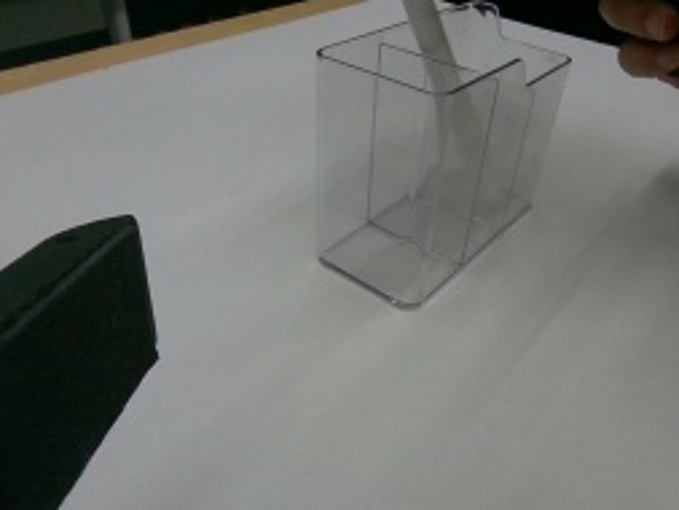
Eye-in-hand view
- Distance of the box at (x=428, y=170) from the lens?
[1] 4 inches [2] 9 inches [3] 19 inches [4] 40 inches
- 2
- does the spot at pixel (x=186, y=275) sit closer to the lens than the spot at pixel (x=92, y=428) does
[1] No [2] Yes
- 1
- Am I right that the spot at pixel (x=352, y=52) is closer to the camera than the spot at pixel (x=632, y=457), or not?
[1] No [2] Yes
- 1
- Find the depth of the spot at pixel (x=157, y=81).
[1] 4 inches [2] 18 inches [3] 9 inches [4] 37 inches
- 2
- Which is the more distant of the spot at pixel (x=157, y=280) and the spot at pixel (x=398, y=183)?
[1] the spot at pixel (x=398, y=183) [2] the spot at pixel (x=157, y=280)
- 2
- What's the 3D distance the spot at pixel (x=632, y=457) to the box at (x=428, y=170)?
[1] 5 inches [2] 9 inches
- 1
- Give me the direct distance from the spot at pixel (x=352, y=52) to the spot at pixel (x=92, y=428).
[1] 4 inches [2] 8 inches
- 2
- I'd like to know the distance between the spot at pixel (x=398, y=183) and the spot at pixel (x=186, y=275).
[1] 3 inches [2] 2 inches [3] 4 inches
- 3
